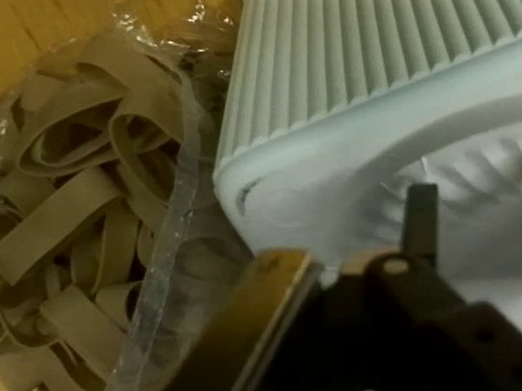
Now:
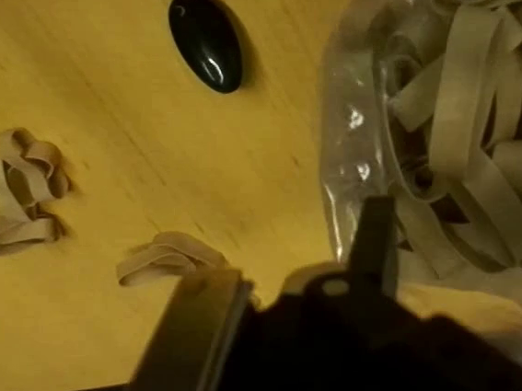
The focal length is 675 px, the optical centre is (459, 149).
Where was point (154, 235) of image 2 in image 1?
out of view
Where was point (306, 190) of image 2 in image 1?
out of view
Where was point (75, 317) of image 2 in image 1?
out of view
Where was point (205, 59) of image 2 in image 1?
out of view
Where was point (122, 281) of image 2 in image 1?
out of view
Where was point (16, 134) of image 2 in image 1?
out of view
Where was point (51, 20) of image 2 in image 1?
out of view
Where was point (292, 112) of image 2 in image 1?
out of view
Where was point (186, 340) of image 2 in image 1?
on the gripper
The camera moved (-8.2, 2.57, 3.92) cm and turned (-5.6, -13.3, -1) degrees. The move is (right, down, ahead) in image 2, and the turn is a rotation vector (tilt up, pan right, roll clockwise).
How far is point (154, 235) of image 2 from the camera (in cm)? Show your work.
Same point in image 1: out of view, so can't triangulate
Estimated depth ≈ 48.5 cm
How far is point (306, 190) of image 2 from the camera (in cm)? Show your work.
Same point in image 1: out of view, so can't triangulate
Estimated depth ≈ 44.5 cm
